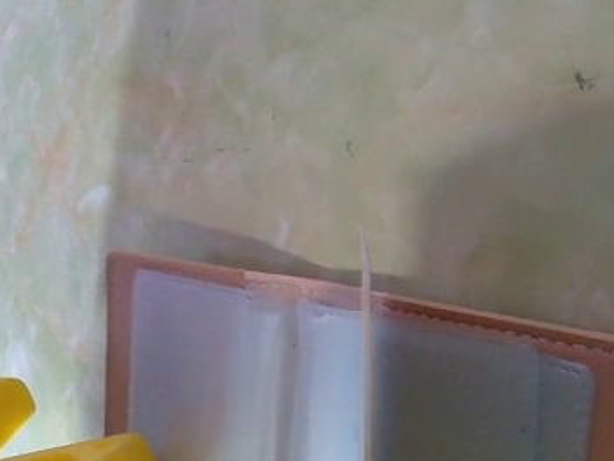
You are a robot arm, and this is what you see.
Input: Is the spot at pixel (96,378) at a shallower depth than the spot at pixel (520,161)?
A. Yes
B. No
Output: B.
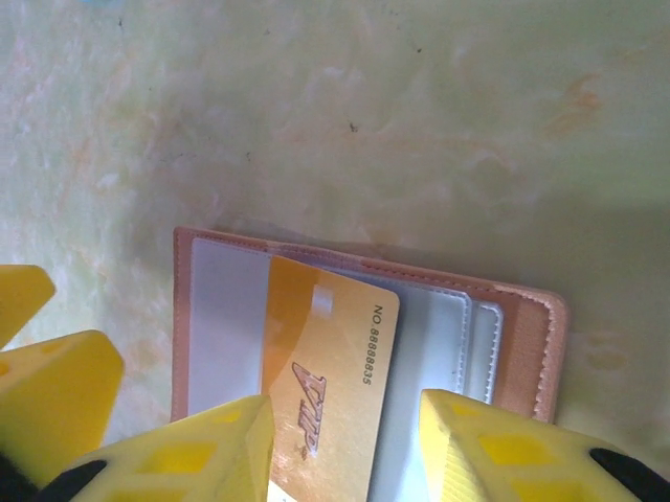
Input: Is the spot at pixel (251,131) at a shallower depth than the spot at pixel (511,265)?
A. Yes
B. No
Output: B.
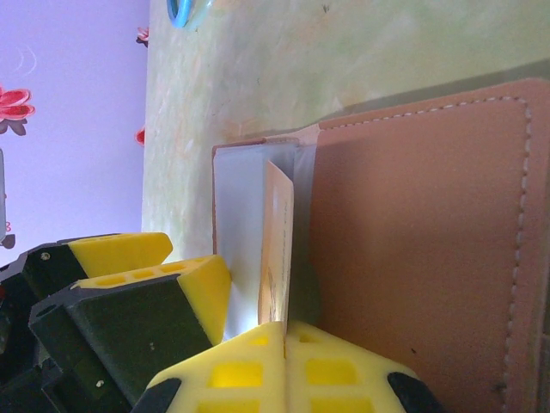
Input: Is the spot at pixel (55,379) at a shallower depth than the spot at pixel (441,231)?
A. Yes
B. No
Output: B.
